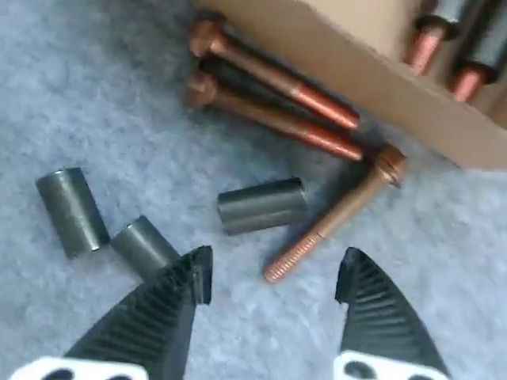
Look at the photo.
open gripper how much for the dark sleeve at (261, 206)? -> Roughly 17 mm.
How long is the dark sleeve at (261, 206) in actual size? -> 33 mm end to end.
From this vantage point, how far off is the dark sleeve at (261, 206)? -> I'd estimate 132 mm.
